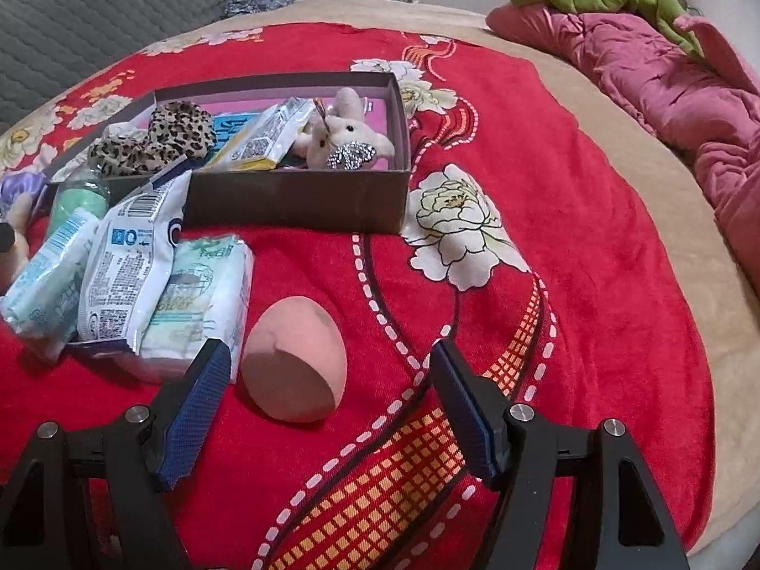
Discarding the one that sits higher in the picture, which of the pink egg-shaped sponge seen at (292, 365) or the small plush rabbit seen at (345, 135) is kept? the pink egg-shaped sponge
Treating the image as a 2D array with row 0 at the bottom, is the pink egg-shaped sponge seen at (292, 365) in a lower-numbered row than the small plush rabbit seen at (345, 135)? yes
